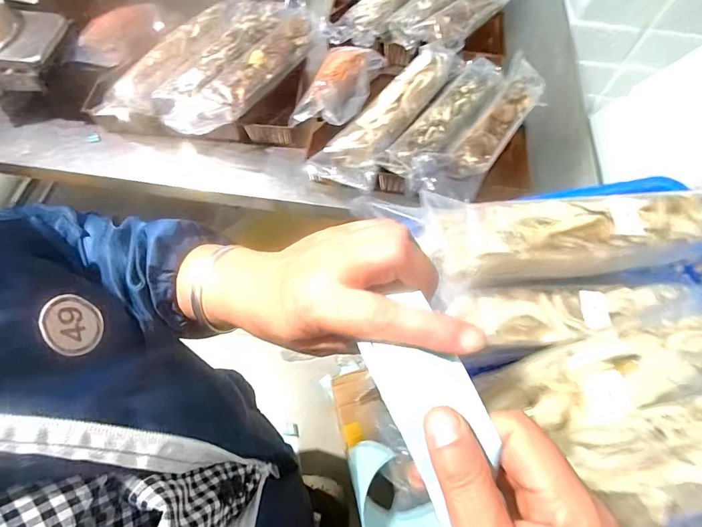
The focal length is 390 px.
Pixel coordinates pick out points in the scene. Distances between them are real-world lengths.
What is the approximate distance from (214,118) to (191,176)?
13.9cm

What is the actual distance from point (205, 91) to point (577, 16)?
114.1 cm

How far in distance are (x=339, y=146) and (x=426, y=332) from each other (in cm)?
63.6

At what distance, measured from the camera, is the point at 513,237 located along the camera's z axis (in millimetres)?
369

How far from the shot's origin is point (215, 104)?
31.48 inches

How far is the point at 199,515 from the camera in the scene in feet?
0.610

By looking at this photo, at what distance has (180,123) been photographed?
2.600 ft

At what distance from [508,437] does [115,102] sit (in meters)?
0.944

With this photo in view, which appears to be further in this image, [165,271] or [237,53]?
[237,53]

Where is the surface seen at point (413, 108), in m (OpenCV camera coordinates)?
(0.128, -0.318, 0.808)

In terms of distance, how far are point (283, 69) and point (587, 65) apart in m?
1.090

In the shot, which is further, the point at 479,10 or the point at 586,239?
the point at 479,10

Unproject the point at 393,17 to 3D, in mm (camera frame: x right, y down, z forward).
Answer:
(103, -596, 955)

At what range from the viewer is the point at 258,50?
850 mm

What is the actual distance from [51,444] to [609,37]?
1.638 metres

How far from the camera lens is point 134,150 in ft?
2.896

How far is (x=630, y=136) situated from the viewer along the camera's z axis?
101.4cm

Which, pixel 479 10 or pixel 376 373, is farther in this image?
pixel 479 10

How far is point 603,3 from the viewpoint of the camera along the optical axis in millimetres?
1161

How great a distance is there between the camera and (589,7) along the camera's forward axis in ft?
3.854

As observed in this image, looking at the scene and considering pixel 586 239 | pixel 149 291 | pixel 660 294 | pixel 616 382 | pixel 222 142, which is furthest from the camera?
pixel 222 142

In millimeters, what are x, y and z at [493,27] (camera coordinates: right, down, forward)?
(362, -601, 1007)

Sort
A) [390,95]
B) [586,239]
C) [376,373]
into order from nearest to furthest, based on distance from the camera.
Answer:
[376,373] < [586,239] < [390,95]
